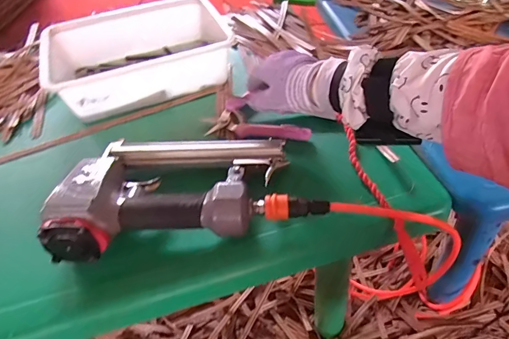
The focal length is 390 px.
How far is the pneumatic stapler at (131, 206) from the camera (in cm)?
41.7
